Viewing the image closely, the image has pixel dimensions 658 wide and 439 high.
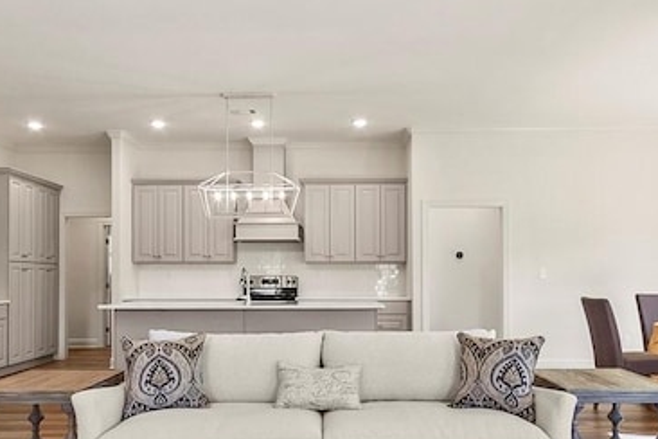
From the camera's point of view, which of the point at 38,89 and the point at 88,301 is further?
the point at 88,301

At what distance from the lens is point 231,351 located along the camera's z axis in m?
3.25

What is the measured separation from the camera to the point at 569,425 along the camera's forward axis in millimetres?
2616

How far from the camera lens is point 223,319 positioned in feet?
18.6

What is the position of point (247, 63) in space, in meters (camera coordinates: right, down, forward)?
(-0.69, -1.29, 5.00)

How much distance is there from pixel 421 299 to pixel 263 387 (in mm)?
4113

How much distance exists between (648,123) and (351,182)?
358cm

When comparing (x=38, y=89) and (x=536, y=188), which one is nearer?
(x=38, y=89)

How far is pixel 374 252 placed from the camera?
7.42 m

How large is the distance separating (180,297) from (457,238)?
13.4 feet

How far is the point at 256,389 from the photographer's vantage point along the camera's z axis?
3157 mm

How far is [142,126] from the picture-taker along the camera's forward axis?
7050mm

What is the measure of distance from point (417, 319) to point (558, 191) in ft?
7.61

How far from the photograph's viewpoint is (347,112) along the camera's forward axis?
6.45 m

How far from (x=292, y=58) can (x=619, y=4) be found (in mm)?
2376

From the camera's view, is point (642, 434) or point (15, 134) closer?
point (642, 434)

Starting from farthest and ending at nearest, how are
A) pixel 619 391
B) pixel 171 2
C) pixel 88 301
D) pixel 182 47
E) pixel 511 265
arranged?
1. pixel 88 301
2. pixel 511 265
3. pixel 182 47
4. pixel 171 2
5. pixel 619 391

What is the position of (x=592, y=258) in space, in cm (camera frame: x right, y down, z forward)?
(319, 48, 711)

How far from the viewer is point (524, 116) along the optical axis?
22.1ft

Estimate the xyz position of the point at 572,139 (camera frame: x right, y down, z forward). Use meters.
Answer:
(2.96, -0.95, 7.25)

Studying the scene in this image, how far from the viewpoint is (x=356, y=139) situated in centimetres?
768

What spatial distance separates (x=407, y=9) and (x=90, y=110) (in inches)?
152

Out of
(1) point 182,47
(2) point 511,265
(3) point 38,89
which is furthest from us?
(2) point 511,265
